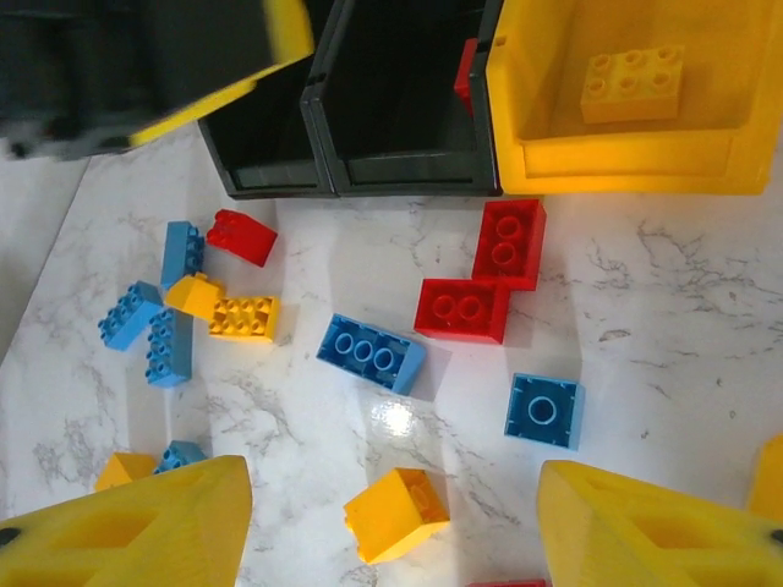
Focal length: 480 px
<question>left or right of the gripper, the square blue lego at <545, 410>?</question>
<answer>right</answer>
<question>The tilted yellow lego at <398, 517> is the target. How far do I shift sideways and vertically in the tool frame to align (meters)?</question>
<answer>right: 0.002 m and down: 0.127 m</answer>
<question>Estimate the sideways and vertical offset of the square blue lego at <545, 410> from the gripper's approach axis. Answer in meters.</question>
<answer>right: 0.072 m and down: 0.074 m</answer>
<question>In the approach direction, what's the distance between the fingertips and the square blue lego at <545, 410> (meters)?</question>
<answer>0.119 m</answer>
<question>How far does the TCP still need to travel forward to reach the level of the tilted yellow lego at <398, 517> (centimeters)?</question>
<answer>10.1 cm</answer>
